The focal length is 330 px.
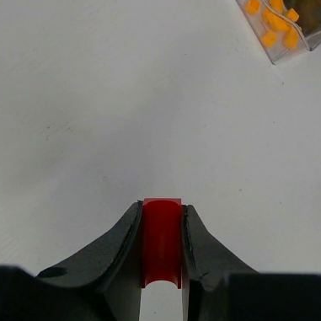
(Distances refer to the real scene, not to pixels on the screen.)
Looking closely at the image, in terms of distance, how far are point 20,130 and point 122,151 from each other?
0.10 meters

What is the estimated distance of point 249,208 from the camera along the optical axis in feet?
1.32

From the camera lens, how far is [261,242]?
0.41m

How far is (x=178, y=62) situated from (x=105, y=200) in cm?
17.4

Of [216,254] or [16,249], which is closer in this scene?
[216,254]

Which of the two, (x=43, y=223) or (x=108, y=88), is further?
(x=108, y=88)

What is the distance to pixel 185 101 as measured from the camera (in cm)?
37.7

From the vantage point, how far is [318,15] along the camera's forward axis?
0.43 meters

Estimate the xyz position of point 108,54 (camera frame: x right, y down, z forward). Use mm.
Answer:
(-53, -108, 343)

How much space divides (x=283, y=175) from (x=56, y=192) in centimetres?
28.7

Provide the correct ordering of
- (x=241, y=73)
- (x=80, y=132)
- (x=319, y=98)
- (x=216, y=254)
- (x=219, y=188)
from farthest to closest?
(x=319, y=98)
(x=241, y=73)
(x=219, y=188)
(x=80, y=132)
(x=216, y=254)

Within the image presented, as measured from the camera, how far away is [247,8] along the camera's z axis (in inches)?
16.55

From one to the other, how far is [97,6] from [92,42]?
1.55 inches

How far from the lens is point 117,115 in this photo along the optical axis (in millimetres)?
341

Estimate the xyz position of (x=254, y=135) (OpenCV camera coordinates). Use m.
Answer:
(0.119, -0.031, 0.415)

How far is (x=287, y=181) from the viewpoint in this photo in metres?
0.43

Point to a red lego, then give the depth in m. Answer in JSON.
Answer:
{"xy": [162, 244], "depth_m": 0.095}

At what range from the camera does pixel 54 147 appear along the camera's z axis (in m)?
0.31
